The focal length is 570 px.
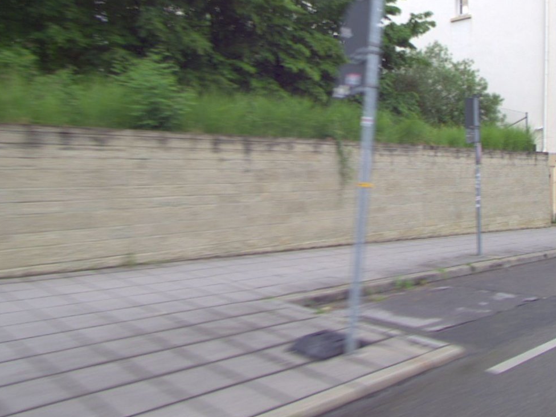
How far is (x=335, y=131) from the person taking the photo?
12323 millimetres

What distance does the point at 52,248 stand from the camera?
815 centimetres

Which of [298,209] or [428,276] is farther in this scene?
[298,209]

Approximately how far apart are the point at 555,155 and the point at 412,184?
28.9 feet

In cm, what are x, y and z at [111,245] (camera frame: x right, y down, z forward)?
(-252, 53, 873)

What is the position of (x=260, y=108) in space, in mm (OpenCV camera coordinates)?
(-350, -1927, 11262)

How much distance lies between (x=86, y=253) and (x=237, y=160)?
3.17 metres

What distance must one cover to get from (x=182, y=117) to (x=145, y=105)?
0.70m

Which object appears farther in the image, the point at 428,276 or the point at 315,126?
the point at 315,126

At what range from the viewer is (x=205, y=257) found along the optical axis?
9.86 meters

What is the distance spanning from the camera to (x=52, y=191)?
8.16 meters

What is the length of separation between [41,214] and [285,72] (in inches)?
343

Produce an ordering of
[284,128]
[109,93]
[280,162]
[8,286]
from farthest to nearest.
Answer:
[284,128] → [280,162] → [109,93] → [8,286]

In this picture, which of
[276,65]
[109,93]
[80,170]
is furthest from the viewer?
[276,65]

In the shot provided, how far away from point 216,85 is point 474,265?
6.73 meters

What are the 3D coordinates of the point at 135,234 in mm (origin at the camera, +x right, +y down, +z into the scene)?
(-2228, 383, 9016)

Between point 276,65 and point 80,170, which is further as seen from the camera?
point 276,65

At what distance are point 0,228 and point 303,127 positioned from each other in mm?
6390

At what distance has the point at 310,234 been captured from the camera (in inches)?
458

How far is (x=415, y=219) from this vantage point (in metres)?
14.2

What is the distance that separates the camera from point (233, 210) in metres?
10.3

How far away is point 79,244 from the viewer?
27.6 ft

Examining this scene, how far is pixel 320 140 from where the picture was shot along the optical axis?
467 inches
